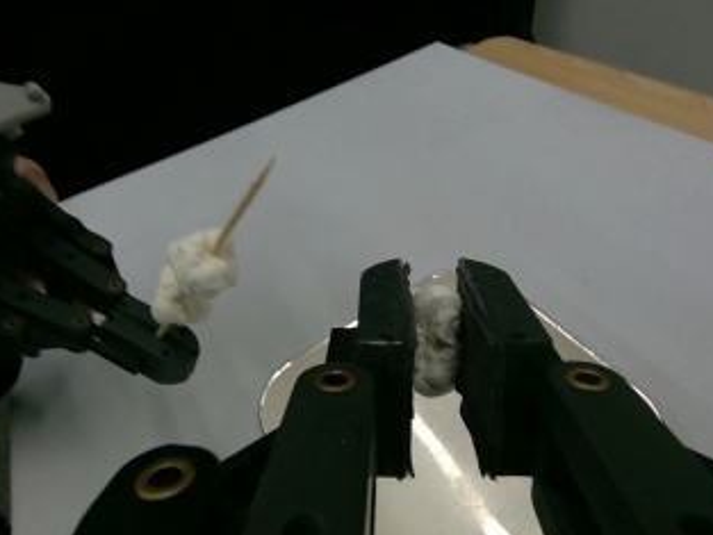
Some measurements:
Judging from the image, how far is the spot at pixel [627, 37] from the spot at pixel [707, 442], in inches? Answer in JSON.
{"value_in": 59.7}

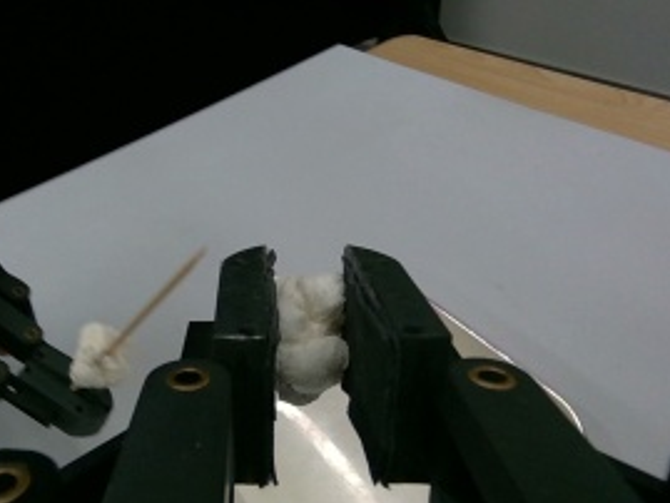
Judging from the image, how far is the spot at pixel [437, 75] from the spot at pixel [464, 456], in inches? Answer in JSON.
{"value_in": 22.0}

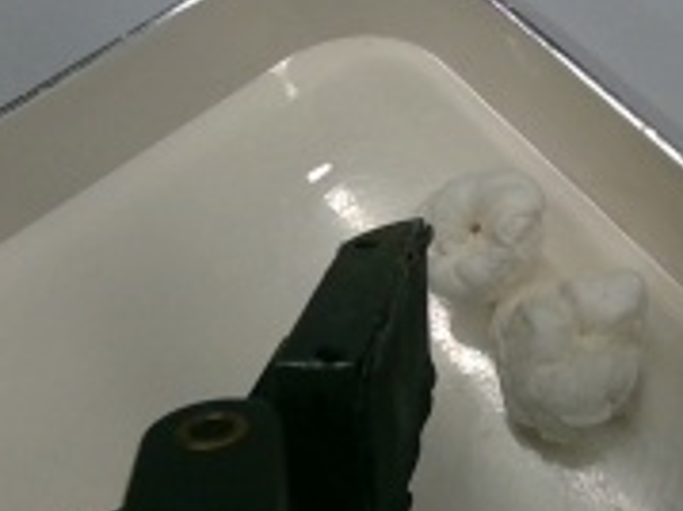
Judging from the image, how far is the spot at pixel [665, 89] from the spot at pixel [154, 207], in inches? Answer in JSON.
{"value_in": 3.6}

